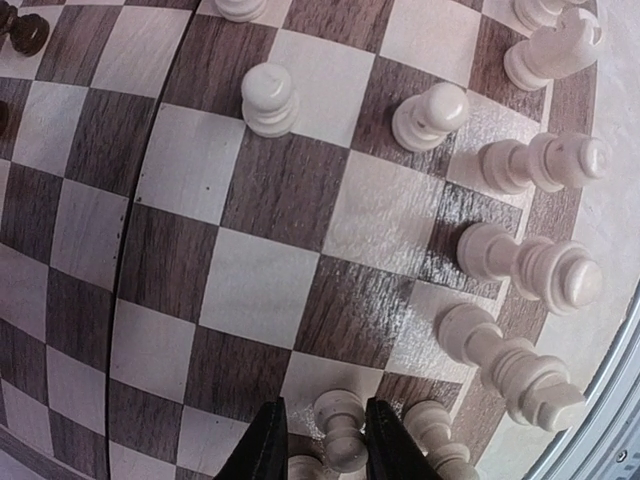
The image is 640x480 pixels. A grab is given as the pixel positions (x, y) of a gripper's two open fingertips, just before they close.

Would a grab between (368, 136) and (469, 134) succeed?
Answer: Yes

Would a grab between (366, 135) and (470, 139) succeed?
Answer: Yes

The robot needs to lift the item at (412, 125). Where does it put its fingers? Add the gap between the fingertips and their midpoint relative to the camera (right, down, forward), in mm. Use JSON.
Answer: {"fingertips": [[382, 59], [450, 193]], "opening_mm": 42, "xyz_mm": [26, -32, 90]}

